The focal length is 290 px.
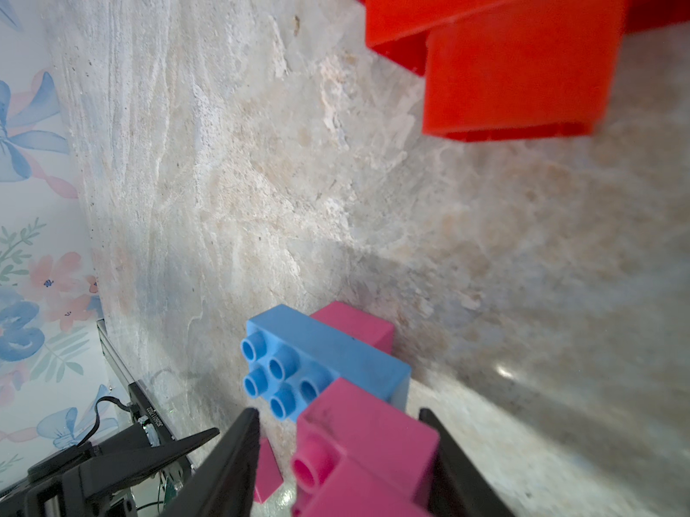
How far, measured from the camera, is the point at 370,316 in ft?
0.41

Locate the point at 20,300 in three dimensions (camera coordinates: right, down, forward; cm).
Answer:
(-55.0, 6.7, 48.6)

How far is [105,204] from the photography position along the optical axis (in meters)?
0.36

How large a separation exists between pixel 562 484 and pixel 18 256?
71.9cm

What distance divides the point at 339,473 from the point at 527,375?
66mm

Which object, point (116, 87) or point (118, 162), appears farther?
point (118, 162)

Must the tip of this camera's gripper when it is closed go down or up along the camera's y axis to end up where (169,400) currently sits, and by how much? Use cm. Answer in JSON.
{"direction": "down", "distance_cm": 11.3}

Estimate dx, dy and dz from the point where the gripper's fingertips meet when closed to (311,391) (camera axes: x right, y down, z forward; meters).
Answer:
(-0.011, -0.008, 0.005)

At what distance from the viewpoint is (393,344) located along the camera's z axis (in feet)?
0.40

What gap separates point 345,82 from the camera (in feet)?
0.37

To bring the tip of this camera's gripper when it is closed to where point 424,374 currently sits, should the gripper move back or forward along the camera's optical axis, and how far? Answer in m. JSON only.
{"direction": "forward", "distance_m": 0.020}

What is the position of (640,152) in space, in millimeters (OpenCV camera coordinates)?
(67, -22, 67)

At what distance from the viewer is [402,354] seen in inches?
4.72

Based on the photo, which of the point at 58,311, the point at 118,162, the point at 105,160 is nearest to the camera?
the point at 118,162

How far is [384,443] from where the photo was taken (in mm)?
69

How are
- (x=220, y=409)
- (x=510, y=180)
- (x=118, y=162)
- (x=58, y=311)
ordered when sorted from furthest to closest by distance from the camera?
(x=58, y=311)
(x=118, y=162)
(x=220, y=409)
(x=510, y=180)

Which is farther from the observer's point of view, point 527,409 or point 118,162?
point 118,162

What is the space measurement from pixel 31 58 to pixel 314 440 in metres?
0.67

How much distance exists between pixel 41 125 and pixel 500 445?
68.9 centimetres

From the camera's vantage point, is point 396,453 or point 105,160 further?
point 105,160

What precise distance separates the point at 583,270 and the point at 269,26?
0.489 feet

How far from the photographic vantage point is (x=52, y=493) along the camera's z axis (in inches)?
6.93

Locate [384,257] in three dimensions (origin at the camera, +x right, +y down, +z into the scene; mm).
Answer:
(15, 0, 116)

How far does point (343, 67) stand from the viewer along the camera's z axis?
4.37 inches

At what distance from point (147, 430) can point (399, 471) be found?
49.9 centimetres

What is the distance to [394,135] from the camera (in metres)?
0.10

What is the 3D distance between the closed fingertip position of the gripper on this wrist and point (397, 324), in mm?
41
